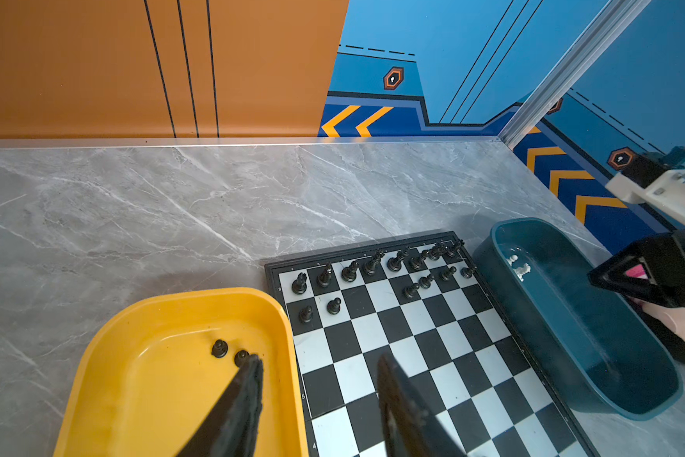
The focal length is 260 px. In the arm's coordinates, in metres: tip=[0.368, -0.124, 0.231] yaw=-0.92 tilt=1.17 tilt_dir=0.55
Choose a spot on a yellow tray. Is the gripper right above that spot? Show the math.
Yellow tray: pixel (117, 353)
Where the gripper would land: (267, 424)
Error right in the picture ≈ -0.138 m
Error up in the picture ≈ 0.045 m
Picture right, in the arm's axes = (cos(yaw), sin(yaw)) = (cos(-0.92), sin(-0.92)) = (0.606, -0.796)
Picture up, in the arm's axes = (-sin(yaw), cos(yaw)) = (0.796, 0.606)
Move = error right * picture right + error up * picture up = -0.138 * (0.606, -0.796) + 0.045 * (0.796, 0.606) = (-0.048, 0.137) m
Target = tip + move = (0.368, -0.124) + (-0.048, 0.137) = (0.320, 0.013) m
Distance to move = sqrt((-0.048)^2 + 0.137^2) = 0.145 m
Lined up (within 0.02 m)? 0.145 >= 0.02, so no
